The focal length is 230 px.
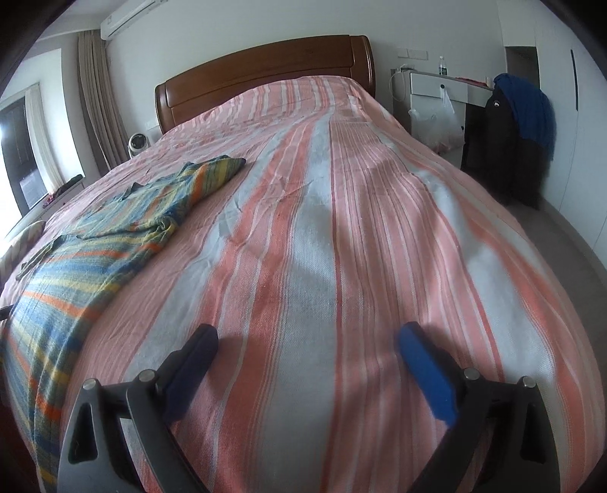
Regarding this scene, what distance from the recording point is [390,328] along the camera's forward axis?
0.300 ft

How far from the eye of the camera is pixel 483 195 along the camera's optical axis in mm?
239

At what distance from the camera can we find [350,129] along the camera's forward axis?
1.216 ft

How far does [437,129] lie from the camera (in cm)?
109.5

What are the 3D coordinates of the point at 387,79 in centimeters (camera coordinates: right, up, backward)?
(61.7, 137.7, -130.0)

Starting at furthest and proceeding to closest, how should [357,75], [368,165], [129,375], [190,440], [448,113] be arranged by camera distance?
[357,75] → [448,113] → [368,165] → [129,375] → [190,440]

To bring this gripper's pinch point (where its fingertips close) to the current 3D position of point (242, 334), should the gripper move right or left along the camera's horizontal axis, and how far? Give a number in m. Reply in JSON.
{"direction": "left", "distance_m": 0.030}

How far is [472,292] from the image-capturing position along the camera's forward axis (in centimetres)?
9.6

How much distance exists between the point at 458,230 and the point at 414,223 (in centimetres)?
3.2

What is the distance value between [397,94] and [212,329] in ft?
5.99

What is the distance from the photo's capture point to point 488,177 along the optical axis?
1153mm

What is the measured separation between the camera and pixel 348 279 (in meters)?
0.12

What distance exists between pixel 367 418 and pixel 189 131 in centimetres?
170.9

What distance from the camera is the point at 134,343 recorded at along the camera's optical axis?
0.330 feet

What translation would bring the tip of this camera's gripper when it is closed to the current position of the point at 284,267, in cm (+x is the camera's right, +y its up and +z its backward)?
(-1.3, 3.2, -0.2)

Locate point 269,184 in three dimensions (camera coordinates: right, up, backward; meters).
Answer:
(-0.038, 0.077, -0.229)

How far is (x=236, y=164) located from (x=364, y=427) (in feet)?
1.07

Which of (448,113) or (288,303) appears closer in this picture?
(288,303)

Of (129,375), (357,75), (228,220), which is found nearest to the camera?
(129,375)

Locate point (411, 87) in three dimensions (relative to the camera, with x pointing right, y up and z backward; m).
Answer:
(0.624, 1.026, -1.000)

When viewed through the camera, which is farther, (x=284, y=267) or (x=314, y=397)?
(x=284, y=267)

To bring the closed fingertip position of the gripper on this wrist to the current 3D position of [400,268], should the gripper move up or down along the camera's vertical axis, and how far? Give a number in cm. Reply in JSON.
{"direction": "up", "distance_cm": 3.2}

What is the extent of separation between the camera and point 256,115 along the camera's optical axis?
3.646 ft

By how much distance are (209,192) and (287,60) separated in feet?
5.43

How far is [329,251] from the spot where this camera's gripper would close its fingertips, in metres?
0.04

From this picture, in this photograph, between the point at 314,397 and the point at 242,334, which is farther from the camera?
the point at 242,334

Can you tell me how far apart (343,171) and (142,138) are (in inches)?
96.94
